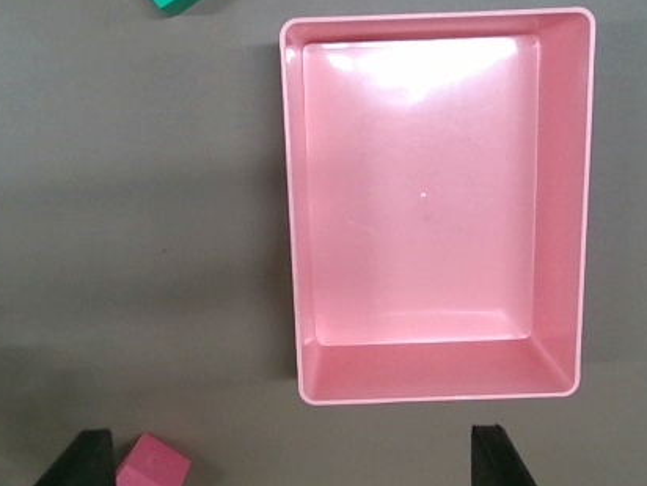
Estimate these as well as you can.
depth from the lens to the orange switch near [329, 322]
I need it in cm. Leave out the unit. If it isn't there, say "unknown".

unknown

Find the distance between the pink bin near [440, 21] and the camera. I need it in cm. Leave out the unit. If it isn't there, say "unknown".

46.5

